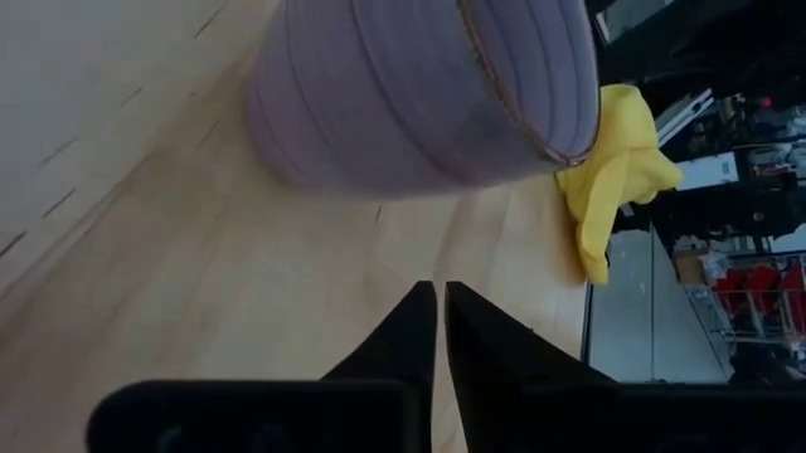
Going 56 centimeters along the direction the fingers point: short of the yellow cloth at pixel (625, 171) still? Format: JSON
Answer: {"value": false}
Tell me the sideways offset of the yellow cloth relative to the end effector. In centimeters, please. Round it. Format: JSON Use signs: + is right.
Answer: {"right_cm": 18}
